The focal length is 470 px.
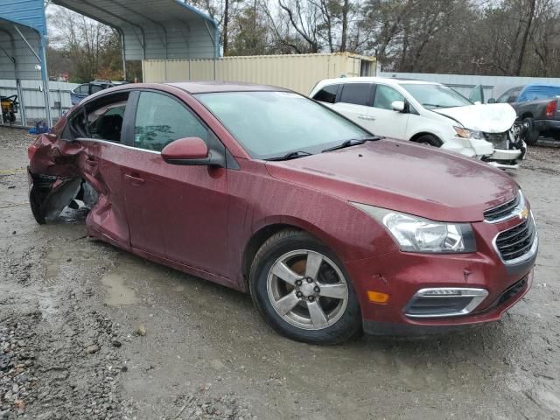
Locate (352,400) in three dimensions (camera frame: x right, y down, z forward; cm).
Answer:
(37, 97, 242)

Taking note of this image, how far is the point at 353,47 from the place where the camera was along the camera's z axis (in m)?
34.5

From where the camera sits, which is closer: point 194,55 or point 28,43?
point 28,43

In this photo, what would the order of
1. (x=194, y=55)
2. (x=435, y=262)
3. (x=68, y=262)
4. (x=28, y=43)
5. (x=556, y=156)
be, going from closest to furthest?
(x=435, y=262)
(x=68, y=262)
(x=556, y=156)
(x=28, y=43)
(x=194, y=55)

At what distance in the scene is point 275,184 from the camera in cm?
282

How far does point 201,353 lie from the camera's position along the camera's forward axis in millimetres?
2824

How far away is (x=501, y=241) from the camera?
2512 mm

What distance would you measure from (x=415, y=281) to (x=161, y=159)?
201 cm

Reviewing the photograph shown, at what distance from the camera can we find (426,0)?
104 ft

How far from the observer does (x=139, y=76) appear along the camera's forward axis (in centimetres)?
3669

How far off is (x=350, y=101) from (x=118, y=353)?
284 inches

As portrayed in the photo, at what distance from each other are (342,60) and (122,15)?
9.86 metres

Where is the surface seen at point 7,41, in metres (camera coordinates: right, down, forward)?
(-9.57, -5.91, 16.64)

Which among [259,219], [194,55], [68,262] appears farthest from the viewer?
[194,55]

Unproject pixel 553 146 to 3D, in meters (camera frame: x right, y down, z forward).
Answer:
(7.91, -1.83, 13.70)

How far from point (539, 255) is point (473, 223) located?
2526mm

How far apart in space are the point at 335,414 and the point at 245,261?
1.10 meters

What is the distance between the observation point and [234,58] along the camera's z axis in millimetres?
17938

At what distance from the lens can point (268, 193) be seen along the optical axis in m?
2.83

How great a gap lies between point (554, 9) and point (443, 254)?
106 ft

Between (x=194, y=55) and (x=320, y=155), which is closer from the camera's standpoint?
(x=320, y=155)

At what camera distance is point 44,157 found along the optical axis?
4.80 m

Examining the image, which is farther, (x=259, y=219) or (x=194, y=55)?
(x=194, y=55)
